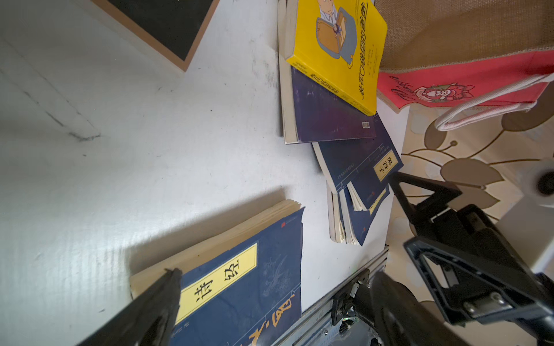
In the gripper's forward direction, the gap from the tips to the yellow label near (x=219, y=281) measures 5.5 centimetres.
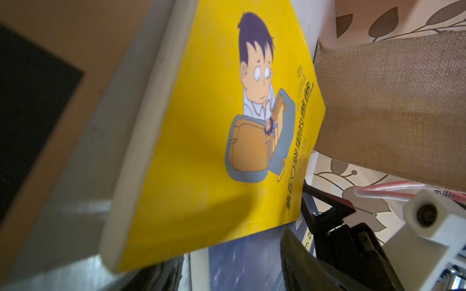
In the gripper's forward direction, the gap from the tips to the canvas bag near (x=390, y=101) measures 17.5 centimetres.
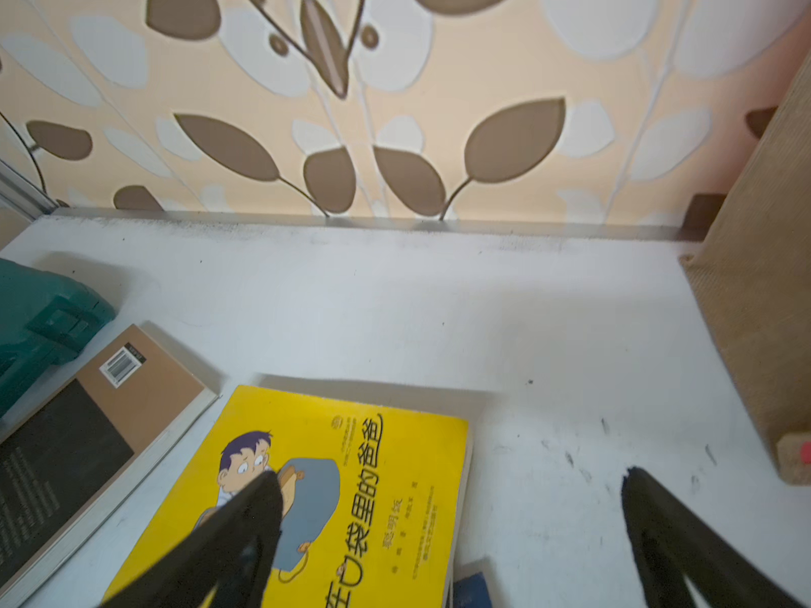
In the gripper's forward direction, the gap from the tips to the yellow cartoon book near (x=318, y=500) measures 8.9 centimetres.
